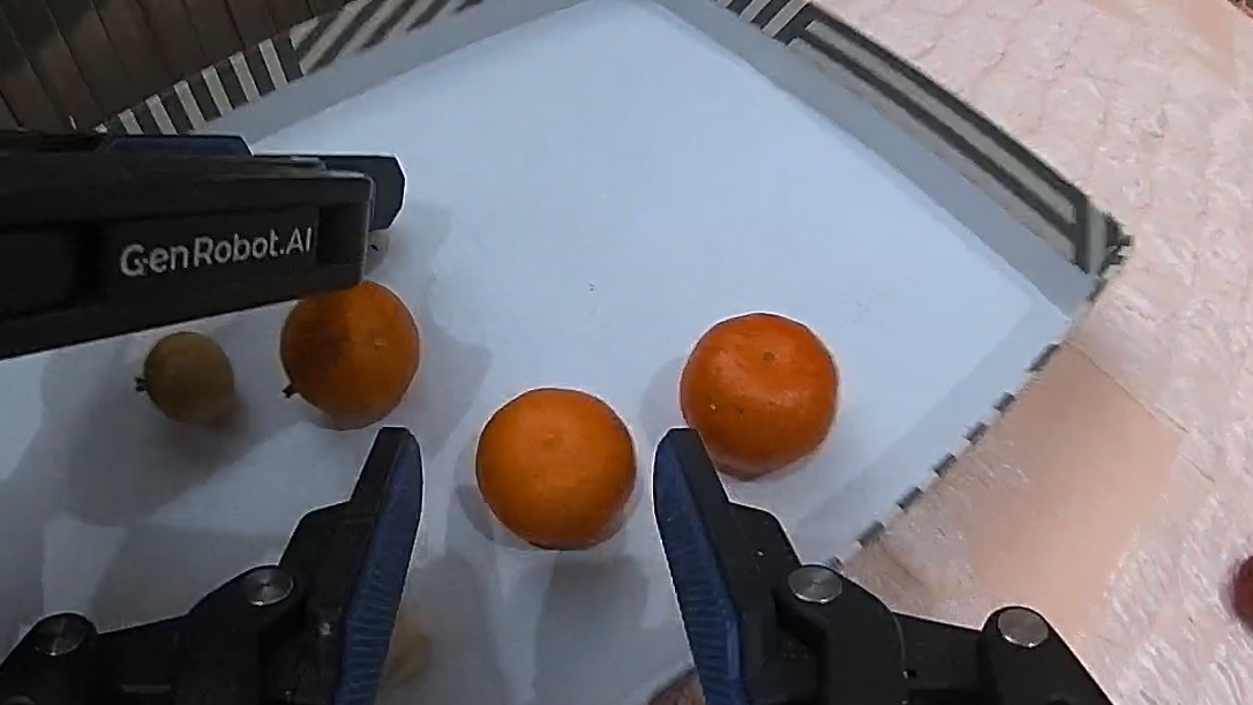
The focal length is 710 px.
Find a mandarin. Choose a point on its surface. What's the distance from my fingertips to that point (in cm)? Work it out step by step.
Where the fingertips would meet: at (530, 466), depth ≈ 12.9 cm
Mandarin: at (556, 467), depth ≈ 12.9 cm
Forward = object depth − fingertip depth = 12.9 − 12.9 = 0.0 cm
Right of the fingertips ≈ 0.5 cm
Down from the fingertips ≈ 0.0 cm
Straight-line distance = √(forward² + right² + down²) = √(0.0² + 0.5² + 0.0²) = 0.5 cm
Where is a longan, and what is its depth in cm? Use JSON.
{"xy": [189, 377], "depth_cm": 15.8}
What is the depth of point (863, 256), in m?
0.182
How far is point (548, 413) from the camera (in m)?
0.135
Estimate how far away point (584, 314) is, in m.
0.181
